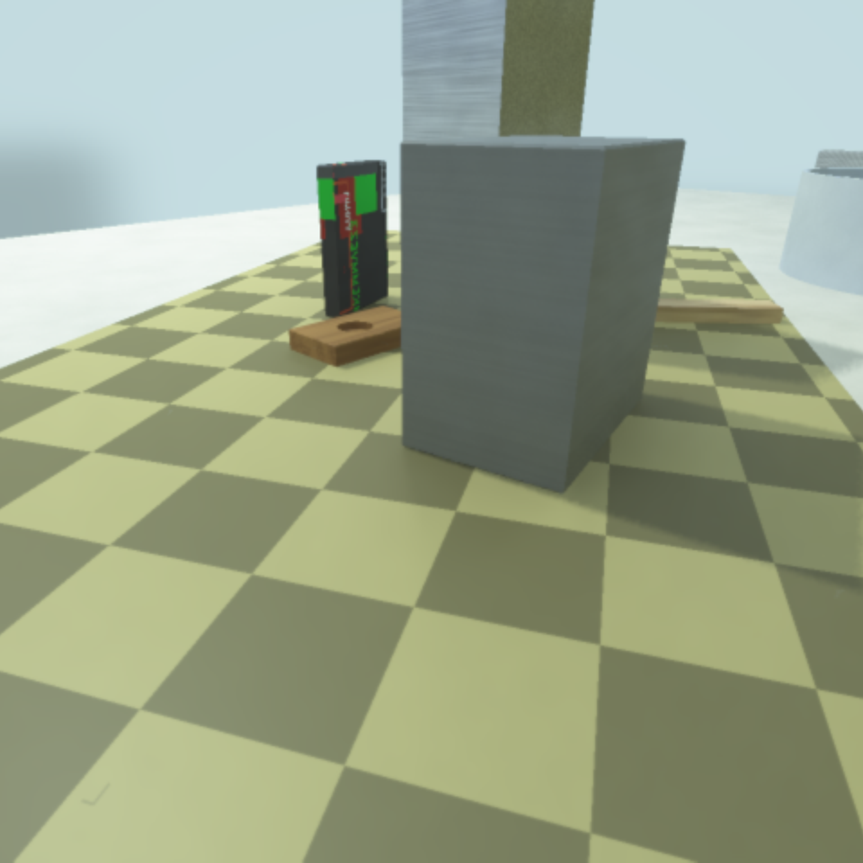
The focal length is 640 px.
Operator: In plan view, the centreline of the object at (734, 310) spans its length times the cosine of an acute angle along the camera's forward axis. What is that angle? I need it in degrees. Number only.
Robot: 90
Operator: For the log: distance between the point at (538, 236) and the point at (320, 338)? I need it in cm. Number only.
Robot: 14.8
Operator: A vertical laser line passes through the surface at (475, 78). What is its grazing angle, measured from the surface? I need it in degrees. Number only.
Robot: 0
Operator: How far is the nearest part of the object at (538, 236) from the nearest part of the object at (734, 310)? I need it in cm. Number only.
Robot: 10.8
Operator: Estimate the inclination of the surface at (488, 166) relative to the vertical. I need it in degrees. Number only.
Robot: 0
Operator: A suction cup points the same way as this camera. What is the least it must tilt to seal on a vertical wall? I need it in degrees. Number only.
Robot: 26
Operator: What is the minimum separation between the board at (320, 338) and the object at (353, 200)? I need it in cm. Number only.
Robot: 2.3
